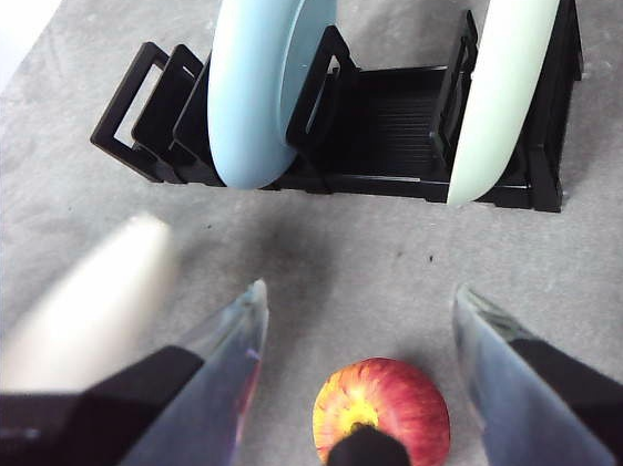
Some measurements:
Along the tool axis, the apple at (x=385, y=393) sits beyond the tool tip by 0.09 meters.
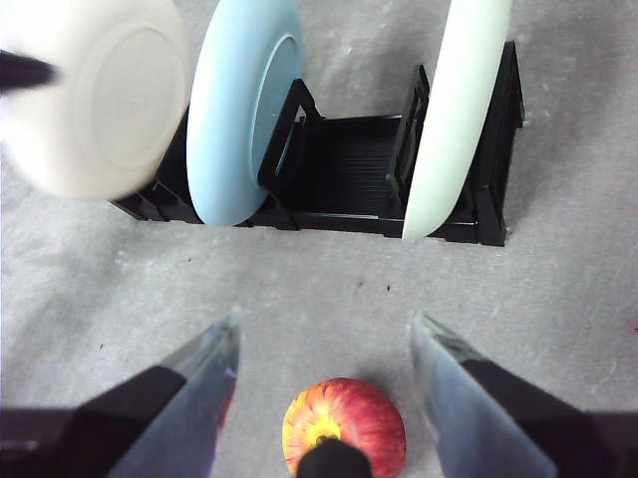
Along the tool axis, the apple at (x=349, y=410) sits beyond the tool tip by 0.09 meters.
